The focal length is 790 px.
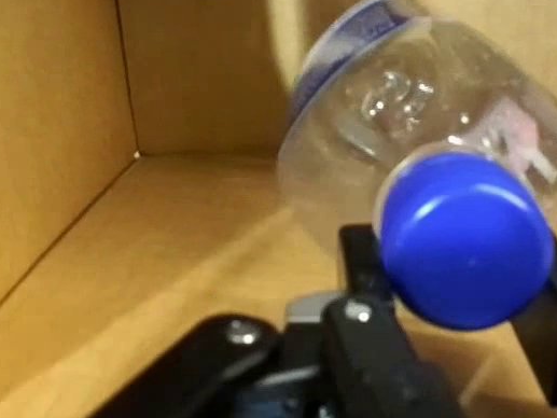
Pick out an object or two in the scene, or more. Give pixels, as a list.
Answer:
- clear bottle (416,96)

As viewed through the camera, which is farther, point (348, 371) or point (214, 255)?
point (214, 255)

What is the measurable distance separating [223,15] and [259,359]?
0.861 ft

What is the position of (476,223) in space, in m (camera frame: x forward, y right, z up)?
(0.141, 0.036, -0.003)

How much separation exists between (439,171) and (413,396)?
0.06 metres

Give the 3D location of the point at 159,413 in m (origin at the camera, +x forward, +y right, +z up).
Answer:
(0.101, -0.015, -0.026)

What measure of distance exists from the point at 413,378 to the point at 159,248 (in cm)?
16.5

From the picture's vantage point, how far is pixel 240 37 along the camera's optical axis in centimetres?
35.5

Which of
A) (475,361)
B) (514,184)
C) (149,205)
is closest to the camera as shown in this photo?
(514,184)

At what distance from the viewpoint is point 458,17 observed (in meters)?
0.34

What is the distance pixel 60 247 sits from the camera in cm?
26.3

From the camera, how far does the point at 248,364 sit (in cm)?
11.3

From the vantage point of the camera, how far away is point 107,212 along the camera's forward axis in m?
0.30

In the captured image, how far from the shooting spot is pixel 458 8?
34.4 cm

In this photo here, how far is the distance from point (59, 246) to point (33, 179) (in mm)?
25

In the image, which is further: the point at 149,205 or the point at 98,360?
the point at 149,205

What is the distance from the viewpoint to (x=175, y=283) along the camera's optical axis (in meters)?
0.23

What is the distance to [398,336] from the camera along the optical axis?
0.12 m
